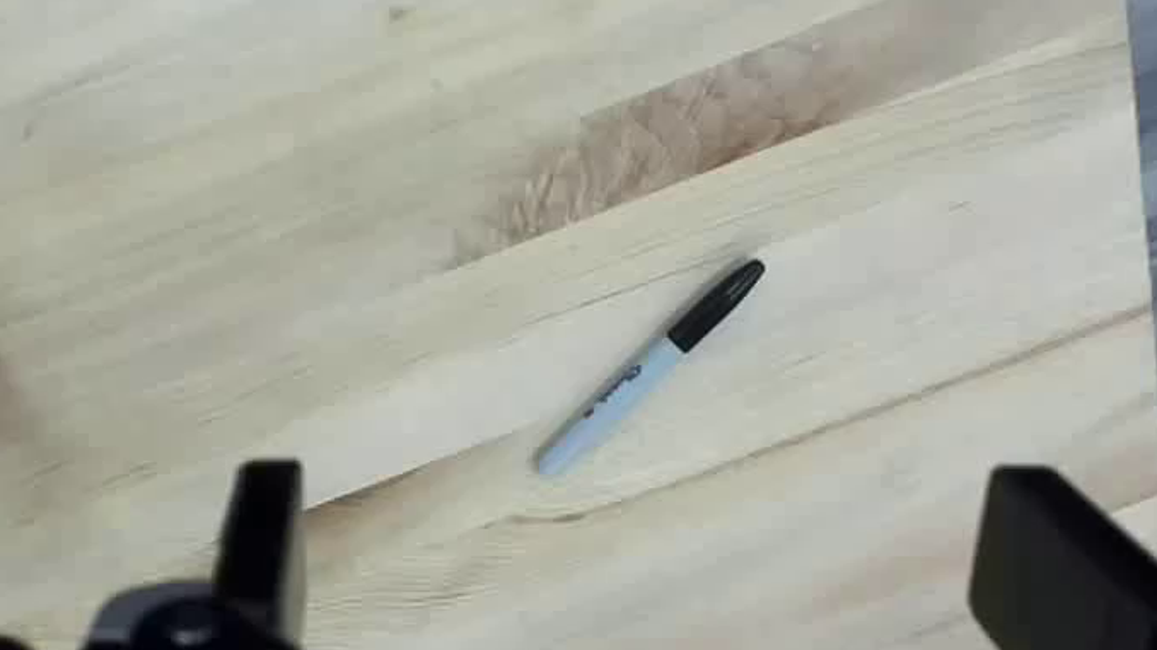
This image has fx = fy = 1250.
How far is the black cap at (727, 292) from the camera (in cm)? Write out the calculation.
True size: about 5.0 cm
Endpoints: (676, 344), (759, 261)
Size in pixels = sqrt((759 - 676)^2 + (344 - 261)^2) = 117 px
Depth = focal length * true size / size in pixels = 1250 * 5.0 / 117 = 53.4 cm
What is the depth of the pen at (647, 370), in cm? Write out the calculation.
True size: about 13.5 cm
Endpoints: (543, 474), (758, 260)
Size in pixels = sqrt((758 - 543)^2 + (474 - 260)^2) = 303 px
Depth = focal length * true size / size in pixels = 1250 * 13.5 / 303 = 55.7 cm
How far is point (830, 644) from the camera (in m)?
0.650
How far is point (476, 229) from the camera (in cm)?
52.8
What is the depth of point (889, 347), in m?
0.577
